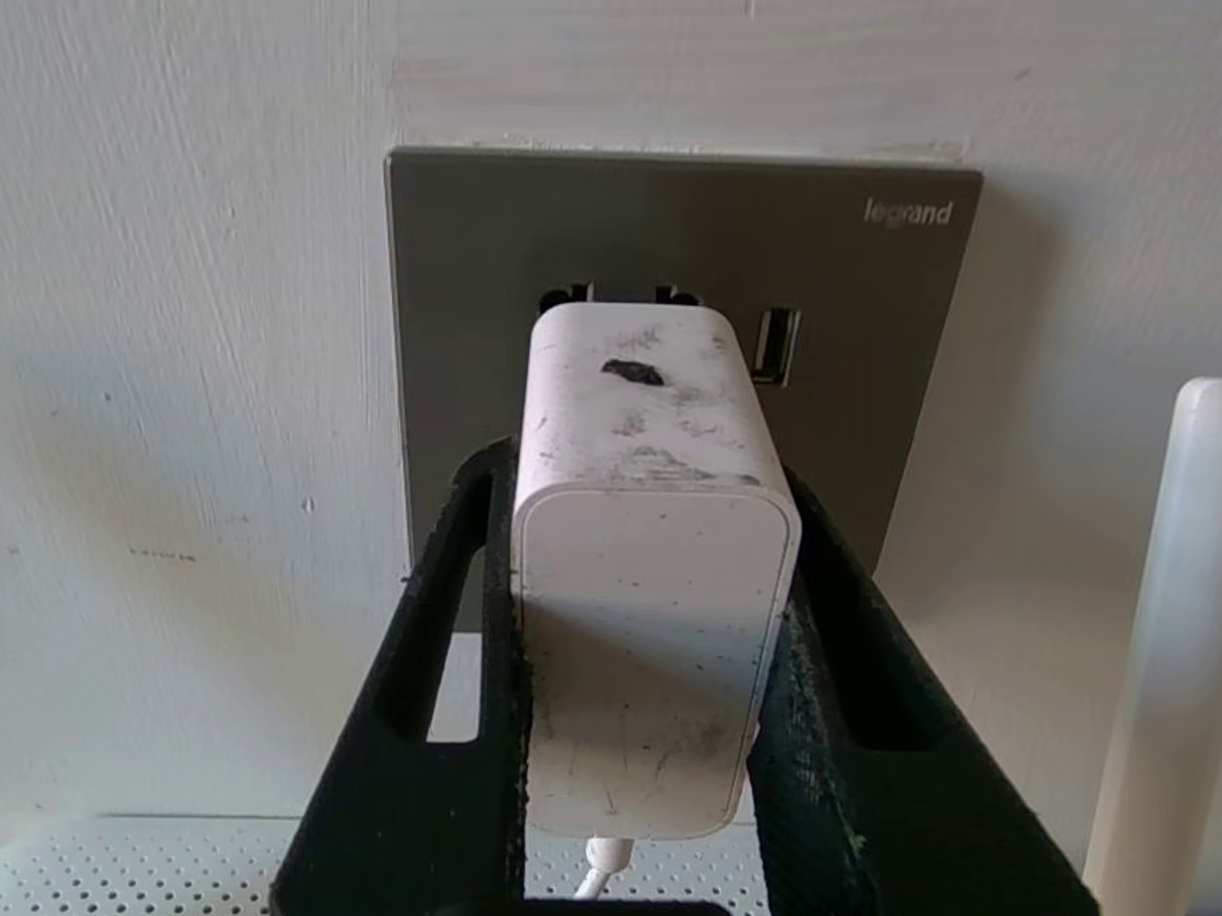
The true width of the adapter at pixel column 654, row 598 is 3cm.
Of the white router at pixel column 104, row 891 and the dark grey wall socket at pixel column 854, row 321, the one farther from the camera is the white router.
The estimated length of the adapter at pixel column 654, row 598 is 7cm.
